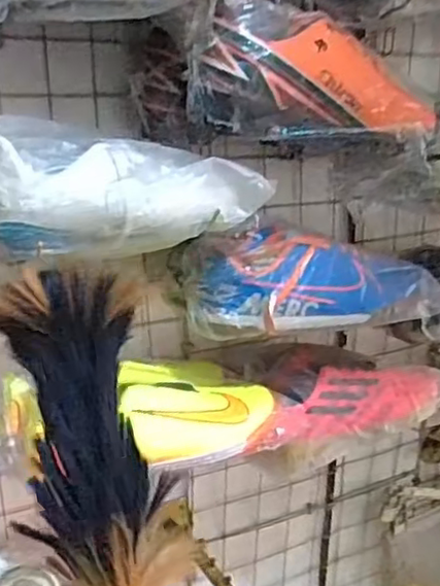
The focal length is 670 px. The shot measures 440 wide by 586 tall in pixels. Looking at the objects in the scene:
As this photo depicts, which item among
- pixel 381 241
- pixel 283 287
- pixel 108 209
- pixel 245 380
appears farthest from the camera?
pixel 381 241

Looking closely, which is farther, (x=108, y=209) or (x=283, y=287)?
(x=283, y=287)

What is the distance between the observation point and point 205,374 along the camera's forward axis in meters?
0.791

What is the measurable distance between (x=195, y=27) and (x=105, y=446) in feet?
1.333

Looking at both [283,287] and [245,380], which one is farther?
[245,380]

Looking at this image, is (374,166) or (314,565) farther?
(314,565)

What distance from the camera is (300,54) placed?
615 mm

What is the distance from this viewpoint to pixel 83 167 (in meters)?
0.565

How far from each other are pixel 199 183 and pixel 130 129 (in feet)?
0.605

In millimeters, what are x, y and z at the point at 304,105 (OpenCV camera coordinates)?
(76, -168, 635)

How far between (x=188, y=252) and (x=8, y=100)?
0.233 m

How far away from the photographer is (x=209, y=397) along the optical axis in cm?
68.1

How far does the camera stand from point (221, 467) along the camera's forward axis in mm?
911

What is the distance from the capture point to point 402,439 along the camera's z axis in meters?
1.051

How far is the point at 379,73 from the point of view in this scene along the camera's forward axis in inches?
25.98

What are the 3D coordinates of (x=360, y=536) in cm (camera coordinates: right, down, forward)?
(23.2, 40.4, 107.9)

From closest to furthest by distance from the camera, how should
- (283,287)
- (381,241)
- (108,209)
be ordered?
(108,209) → (283,287) → (381,241)

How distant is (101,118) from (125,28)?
0.297 feet

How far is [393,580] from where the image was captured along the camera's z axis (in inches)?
44.34

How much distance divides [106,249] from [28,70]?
0.764ft

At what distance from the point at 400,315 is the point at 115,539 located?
46.3 cm

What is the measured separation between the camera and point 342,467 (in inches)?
40.58

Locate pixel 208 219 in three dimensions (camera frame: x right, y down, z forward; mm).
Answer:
(-11, -63, 607)
